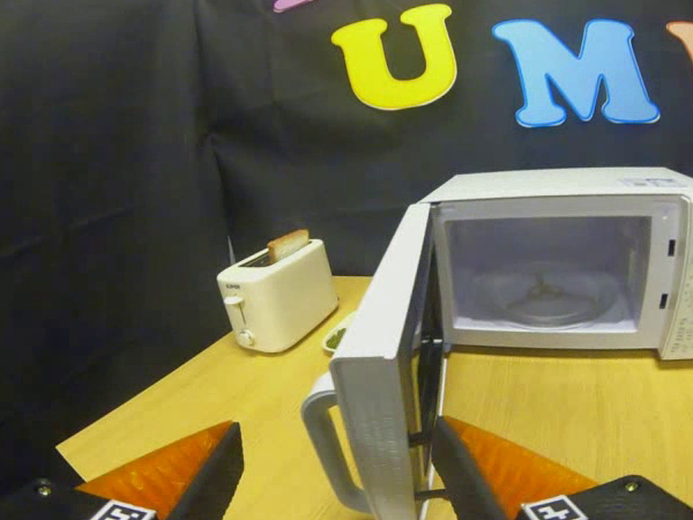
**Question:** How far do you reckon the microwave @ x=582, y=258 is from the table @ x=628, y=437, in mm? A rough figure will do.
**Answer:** 386 mm

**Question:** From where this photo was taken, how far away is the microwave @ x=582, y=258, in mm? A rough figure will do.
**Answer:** 570 mm

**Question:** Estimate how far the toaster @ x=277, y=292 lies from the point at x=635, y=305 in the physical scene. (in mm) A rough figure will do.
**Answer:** 542 mm

